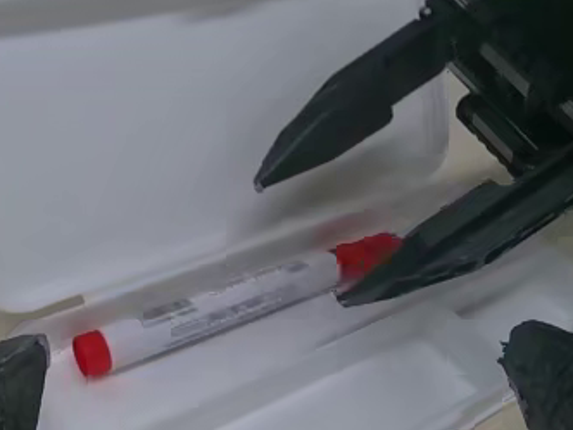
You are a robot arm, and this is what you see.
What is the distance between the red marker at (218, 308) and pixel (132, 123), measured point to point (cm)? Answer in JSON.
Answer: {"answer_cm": 6.4}
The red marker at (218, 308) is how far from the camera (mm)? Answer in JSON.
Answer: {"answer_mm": 220}
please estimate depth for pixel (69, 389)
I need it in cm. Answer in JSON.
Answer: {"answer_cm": 18.9}
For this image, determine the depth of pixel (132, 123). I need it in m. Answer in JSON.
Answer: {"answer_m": 0.210}
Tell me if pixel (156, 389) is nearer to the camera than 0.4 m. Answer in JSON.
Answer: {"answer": true}
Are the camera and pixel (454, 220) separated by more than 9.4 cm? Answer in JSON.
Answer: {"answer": true}
